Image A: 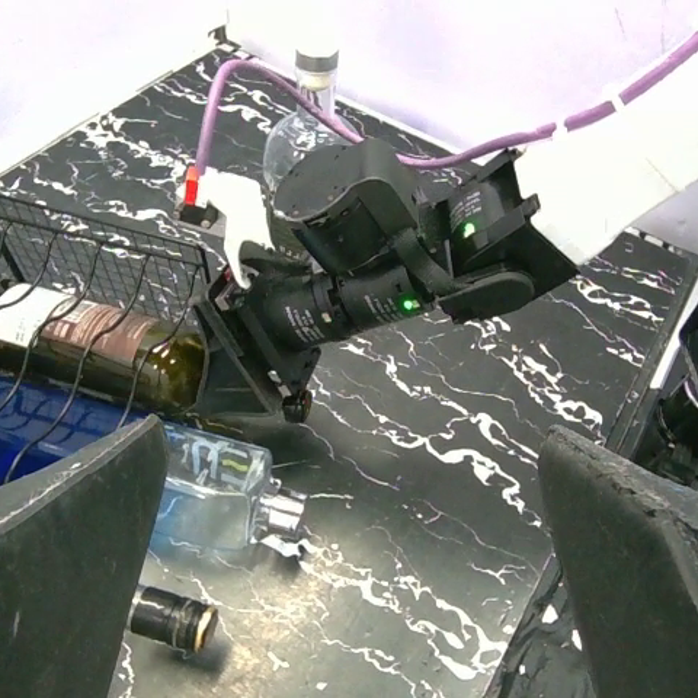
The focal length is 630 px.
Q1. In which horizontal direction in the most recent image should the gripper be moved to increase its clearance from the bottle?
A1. right

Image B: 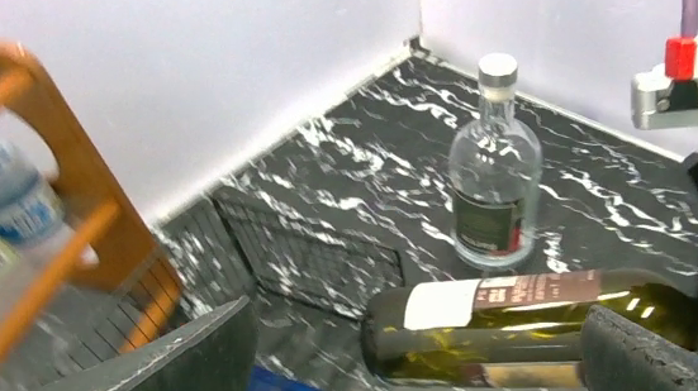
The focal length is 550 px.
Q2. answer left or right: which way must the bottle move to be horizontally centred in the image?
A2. left

